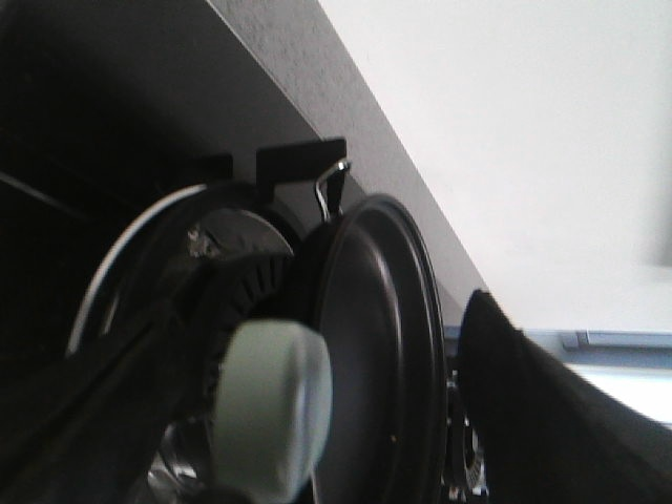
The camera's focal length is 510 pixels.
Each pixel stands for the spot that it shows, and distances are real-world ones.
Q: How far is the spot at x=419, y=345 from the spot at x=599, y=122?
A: About 29.8 cm, straight-line.
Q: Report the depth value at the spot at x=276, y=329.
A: 8.5 cm.
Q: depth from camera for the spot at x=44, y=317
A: 17.3 cm.
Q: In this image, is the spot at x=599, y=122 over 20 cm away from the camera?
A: yes
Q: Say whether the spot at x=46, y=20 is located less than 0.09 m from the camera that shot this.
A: no
